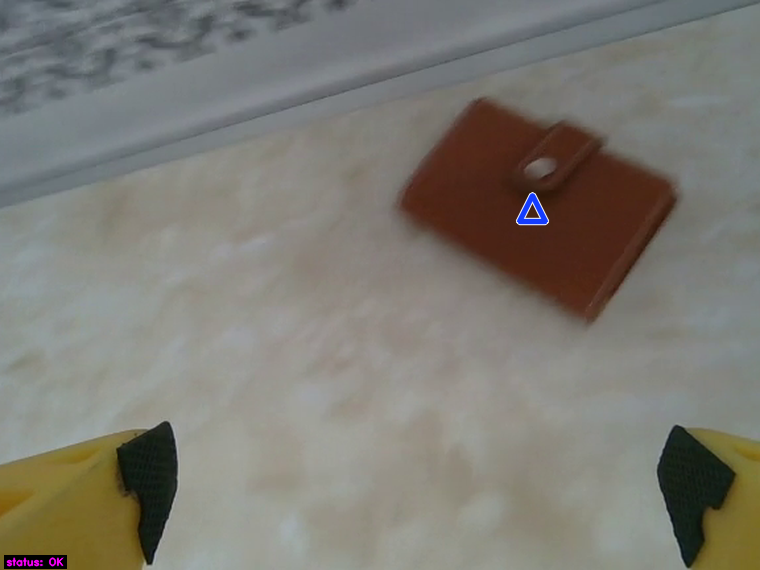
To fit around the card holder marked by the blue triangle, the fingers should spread 11 centimeters.
